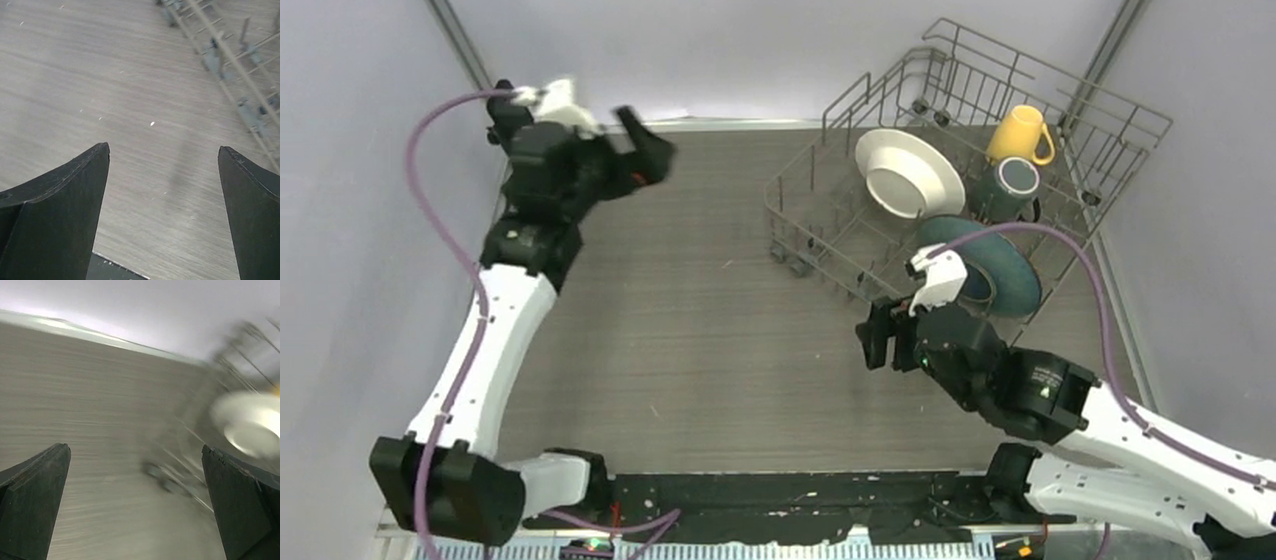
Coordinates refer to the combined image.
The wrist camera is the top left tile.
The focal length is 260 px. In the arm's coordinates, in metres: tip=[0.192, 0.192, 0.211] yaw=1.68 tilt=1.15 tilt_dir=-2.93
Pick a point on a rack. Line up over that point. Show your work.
Rack: pixel (232, 57)
Where the gripper would land: (198, 175)
Error right in the picture ≈ 0.045 m
Error up in the picture ≈ 0.080 m
Picture right, in the arm's axes = (cos(yaw), sin(yaw)) = (cos(1.68), sin(1.68)) = (-0.109, 0.994)
Picture up, in the arm's axes = (-sin(yaw), cos(yaw)) = (-0.994, -0.109)
Move = error right * picture right + error up * picture up = 0.045 * (-0.109, 0.994) + 0.080 * (-0.994, -0.109) = (-0.084, 0.036) m
New position = tip + move = (0.192, 0.192) + (-0.084, 0.036) = (0.108, 0.228) m
Distance to move = sqrt((-0.084)^2 + 0.036^2) = 0.091 m
Lined up already (within 0.02 m)? 0.091 >= 0.02, so no
